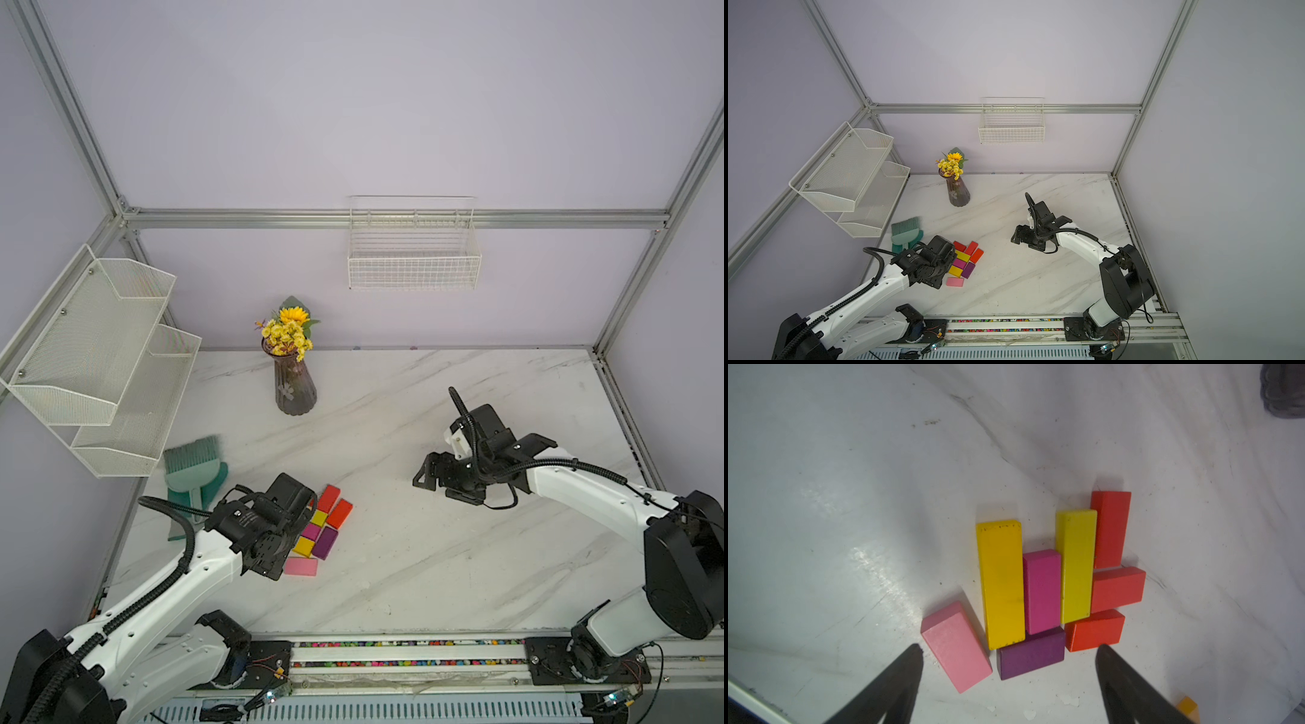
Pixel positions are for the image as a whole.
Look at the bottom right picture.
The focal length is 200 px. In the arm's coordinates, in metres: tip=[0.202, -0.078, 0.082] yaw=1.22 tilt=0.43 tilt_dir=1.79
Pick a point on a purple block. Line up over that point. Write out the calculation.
Purple block: pixel (1031, 654)
Spot straight below the gripper: (985, 600)
Gap right in the picture ≈ 0.037 m
Gap up in the picture ≈ -0.054 m
Picture right, in the arm's axes = (cos(yaw), sin(yaw)) = (cos(1.22), sin(1.22)) = (0.344, 0.939)
Picture up, in the arm's axes = (-sin(yaw), cos(yaw)) = (-0.939, 0.344)
Move = gap right * picture right + gap up * picture up = 0.037 * (0.344, 0.939) + (-0.054) * (-0.939, 0.344) = (0.063, 0.016) m
New position = tip + move = (0.202, -0.078) + (0.063, 0.016) = (0.265, -0.062) m
Distance to move = sqrt(0.063^2 + 0.016^2) = 0.065 m
Lined up already (within 0.02 m)? 0.065 >= 0.02, so no
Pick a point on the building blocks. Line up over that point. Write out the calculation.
Building blocks: pixel (1042, 591)
Spot straight below the gripper: (985, 600)
Gap right in the picture ≈ 0.044 m
Gap up in the picture ≈ -0.001 m
Picture right, in the arm's axes = (cos(yaw), sin(yaw)) = (cos(1.22), sin(1.22)) = (0.344, 0.939)
Picture up, in the arm's axes = (-sin(yaw), cos(yaw)) = (-0.939, 0.344)
Move = gap right * picture right + gap up * picture up = 0.044 * (0.344, 0.939) + (-0.001) * (-0.939, 0.344) = (0.016, 0.041) m
New position = tip + move = (0.202, -0.078) + (0.016, 0.041) = (0.218, -0.037) m
Distance to move = sqrt(0.016^2 + 0.041^2) = 0.044 m
Lined up already (within 0.02 m)? 0.044 >= 0.02, so no
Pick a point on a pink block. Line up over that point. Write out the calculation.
Pink block: pixel (956, 646)
Spot straight below the gripper: (985, 600)
Gap right in the picture ≈ -0.021 m
Gap up in the picture ≈ -0.030 m
Picture right, in the arm's axes = (cos(yaw), sin(yaw)) = (cos(1.22), sin(1.22)) = (0.344, 0.939)
Picture up, in the arm's axes = (-sin(yaw), cos(yaw)) = (-0.939, 0.344)
Move = gap right * picture right + gap up * picture up = -0.021 * (0.344, 0.939) + (-0.030) * (-0.939, 0.344) = (0.021, -0.030) m
New position = tip + move = (0.202, -0.078) + (0.021, -0.030) = (0.223, -0.108) m
Distance to move = sqrt(0.021^2 + (-0.030)^2) = 0.037 m
Lined up already (within 0.02 m)? 0.037 >= 0.02, so no
